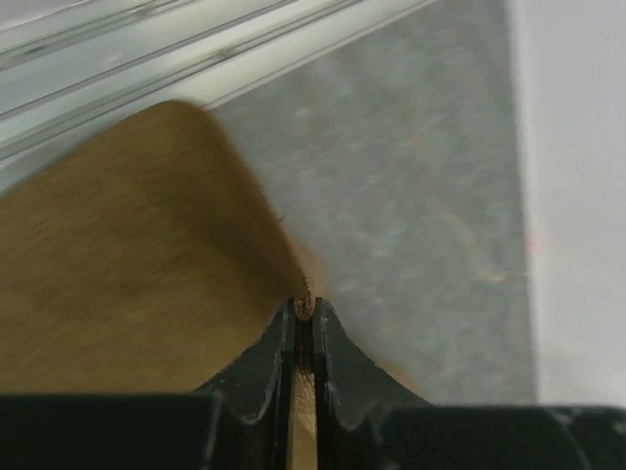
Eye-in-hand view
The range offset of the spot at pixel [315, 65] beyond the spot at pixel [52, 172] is 4 in.
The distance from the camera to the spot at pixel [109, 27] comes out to 10 in.
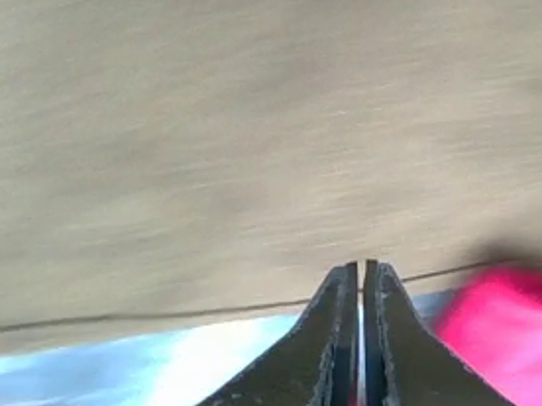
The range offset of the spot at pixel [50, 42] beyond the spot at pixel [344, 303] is 2 in.
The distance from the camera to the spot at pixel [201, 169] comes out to 9 in.
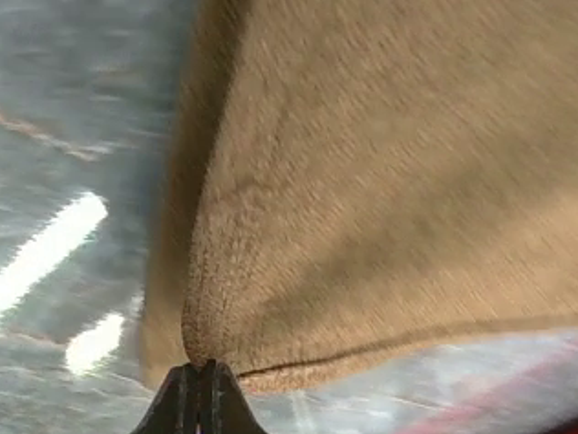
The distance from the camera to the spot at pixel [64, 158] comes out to 5 in.
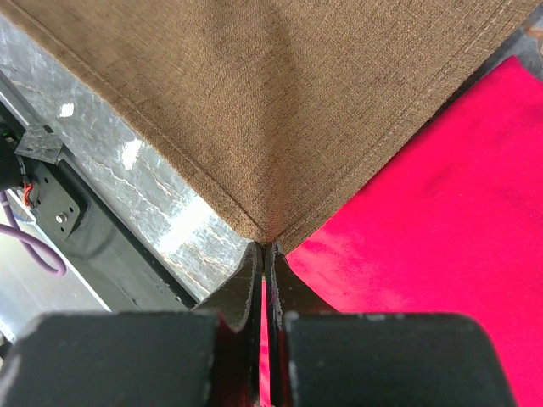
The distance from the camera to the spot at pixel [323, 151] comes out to 6 in.
